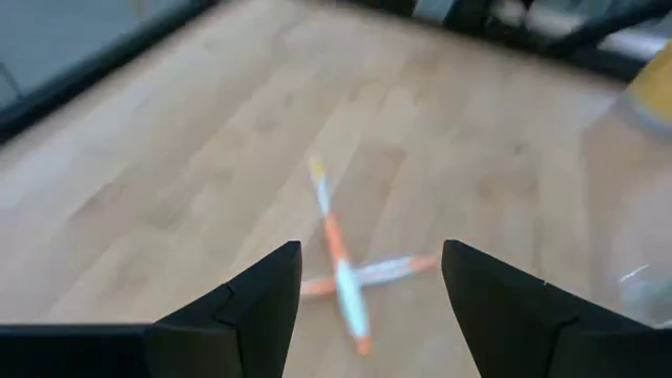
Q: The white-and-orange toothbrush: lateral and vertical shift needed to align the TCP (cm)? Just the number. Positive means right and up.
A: 3.0, -9.9
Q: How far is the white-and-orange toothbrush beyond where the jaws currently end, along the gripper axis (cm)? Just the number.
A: 14.1
